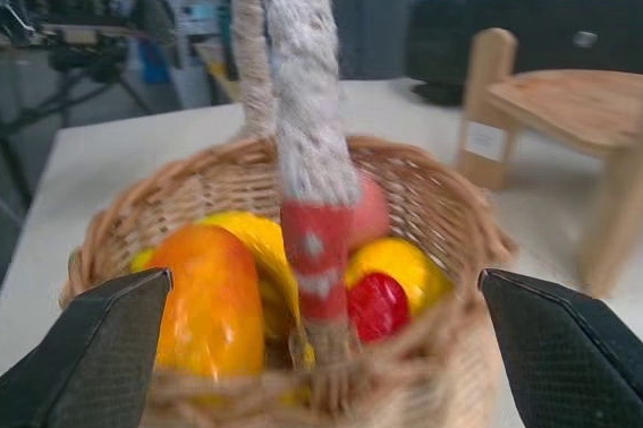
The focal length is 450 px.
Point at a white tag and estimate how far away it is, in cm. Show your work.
Pixel: (484, 139)
Edges: (466, 137), (504, 146)
Span in the image = √((504 - 466)² + (146 - 137)²) = 39 px
Actual span ≈ 3.6 cm
Depth = focal length × actual span / span in the image = 450 × 3.6 / 39 = 41.5 cm
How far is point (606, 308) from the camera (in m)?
0.07
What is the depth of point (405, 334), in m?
0.13
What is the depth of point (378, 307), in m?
0.22
